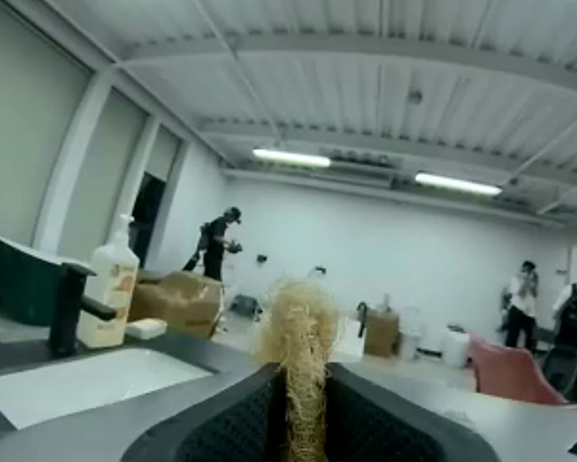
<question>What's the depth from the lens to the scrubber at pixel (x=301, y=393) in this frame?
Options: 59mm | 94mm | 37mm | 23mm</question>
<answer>94mm</answer>
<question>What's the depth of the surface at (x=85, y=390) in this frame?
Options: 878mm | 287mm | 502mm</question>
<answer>502mm</answer>
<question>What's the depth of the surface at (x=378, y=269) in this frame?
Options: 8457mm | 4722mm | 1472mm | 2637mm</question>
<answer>4722mm</answer>
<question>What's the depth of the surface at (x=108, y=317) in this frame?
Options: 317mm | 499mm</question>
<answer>499mm</answer>
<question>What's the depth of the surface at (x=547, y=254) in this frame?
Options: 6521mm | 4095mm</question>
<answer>4095mm</answer>
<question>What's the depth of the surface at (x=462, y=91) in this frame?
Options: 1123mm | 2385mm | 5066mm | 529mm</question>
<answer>2385mm</answer>
